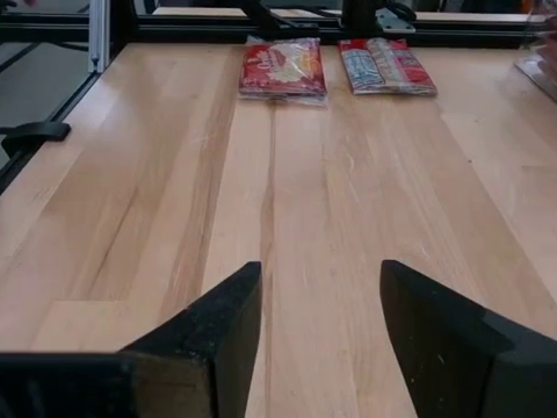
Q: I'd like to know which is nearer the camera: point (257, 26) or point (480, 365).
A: point (480, 365)
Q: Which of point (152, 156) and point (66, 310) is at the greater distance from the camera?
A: point (152, 156)
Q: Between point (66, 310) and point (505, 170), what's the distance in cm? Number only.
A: 37
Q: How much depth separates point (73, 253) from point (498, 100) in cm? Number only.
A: 18
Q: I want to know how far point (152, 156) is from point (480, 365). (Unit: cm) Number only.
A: 34
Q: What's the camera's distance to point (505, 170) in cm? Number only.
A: 35
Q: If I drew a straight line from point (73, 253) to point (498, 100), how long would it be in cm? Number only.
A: 48
